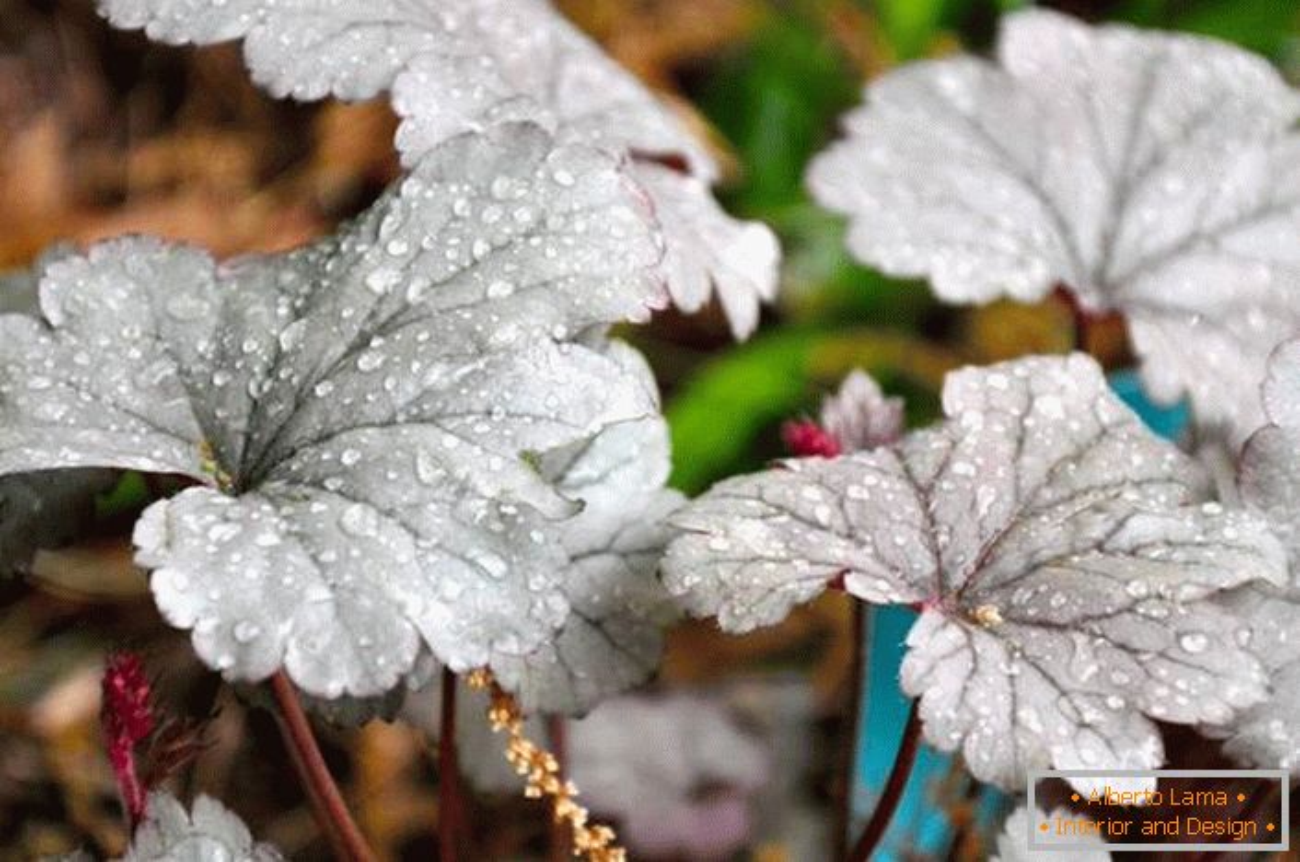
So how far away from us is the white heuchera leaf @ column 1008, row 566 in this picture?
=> 391 mm.
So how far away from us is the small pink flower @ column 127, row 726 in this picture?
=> 372 mm.
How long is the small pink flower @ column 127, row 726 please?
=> 24 mm.
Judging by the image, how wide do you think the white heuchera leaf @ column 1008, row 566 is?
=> 78 mm.
